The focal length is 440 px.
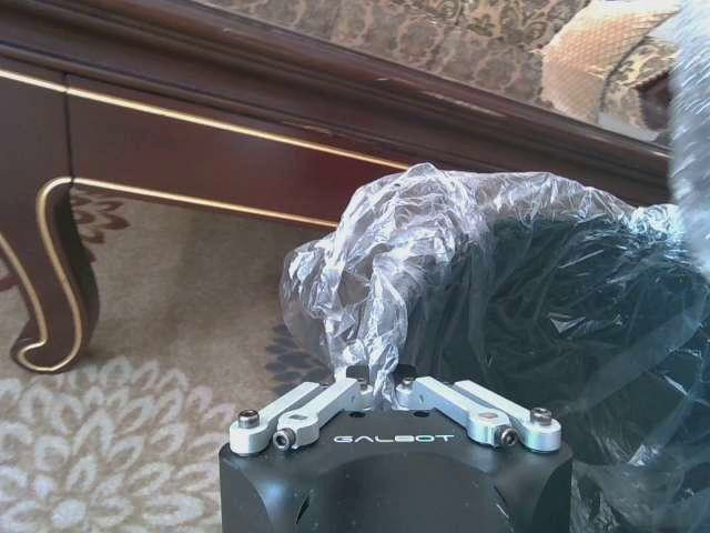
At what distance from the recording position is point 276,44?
36.9 cm

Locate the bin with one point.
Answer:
(555, 323)

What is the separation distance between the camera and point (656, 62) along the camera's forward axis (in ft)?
5.49

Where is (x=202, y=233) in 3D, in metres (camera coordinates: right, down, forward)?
(-0.335, -0.086, 0.948)

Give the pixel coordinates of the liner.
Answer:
[382, 267]

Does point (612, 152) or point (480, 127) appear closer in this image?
point (480, 127)

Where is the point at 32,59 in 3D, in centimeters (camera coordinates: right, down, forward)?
(-27.6, -18.2, 36.8)

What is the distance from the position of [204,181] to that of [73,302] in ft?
0.80

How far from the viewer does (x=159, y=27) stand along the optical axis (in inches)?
13.73

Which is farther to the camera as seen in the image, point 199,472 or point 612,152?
point 199,472

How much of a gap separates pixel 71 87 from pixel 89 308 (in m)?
0.29

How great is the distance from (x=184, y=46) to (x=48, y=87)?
13.3cm

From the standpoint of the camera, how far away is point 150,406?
60.9cm

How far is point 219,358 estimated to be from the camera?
2.321 feet

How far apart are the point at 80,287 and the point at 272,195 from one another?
0.27 m

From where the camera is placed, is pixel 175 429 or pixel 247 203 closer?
pixel 247 203

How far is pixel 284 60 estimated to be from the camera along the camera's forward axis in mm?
379

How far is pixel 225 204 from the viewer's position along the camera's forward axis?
487 mm

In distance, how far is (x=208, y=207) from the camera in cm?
48.4
